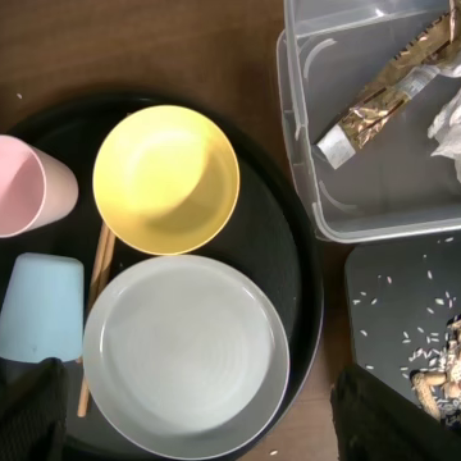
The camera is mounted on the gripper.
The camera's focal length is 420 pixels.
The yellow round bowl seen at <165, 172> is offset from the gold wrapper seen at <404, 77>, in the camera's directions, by 19.4 cm to the left, 7.0 cm down and 4.6 cm forward.
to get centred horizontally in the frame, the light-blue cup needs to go right.
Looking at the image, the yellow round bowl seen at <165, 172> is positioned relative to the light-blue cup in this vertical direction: up.
